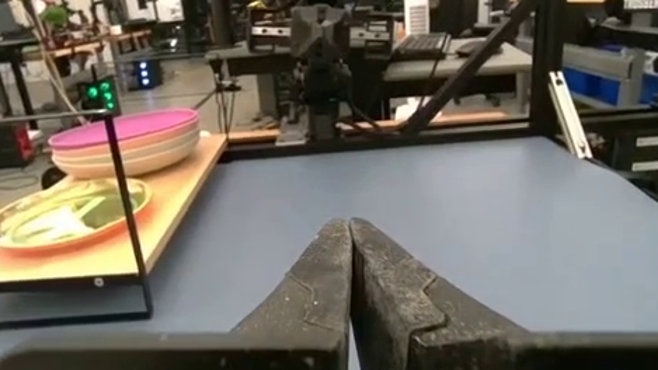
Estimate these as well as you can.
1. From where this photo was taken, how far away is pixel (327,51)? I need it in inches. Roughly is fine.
around 22 in
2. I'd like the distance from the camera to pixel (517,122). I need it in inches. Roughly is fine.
around 31 in
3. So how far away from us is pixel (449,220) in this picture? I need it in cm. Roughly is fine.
around 51 cm
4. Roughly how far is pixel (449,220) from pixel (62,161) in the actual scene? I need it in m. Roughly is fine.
around 0.46 m
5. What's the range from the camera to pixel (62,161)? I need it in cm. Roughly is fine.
around 54 cm
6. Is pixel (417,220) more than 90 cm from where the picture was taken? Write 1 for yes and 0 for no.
0
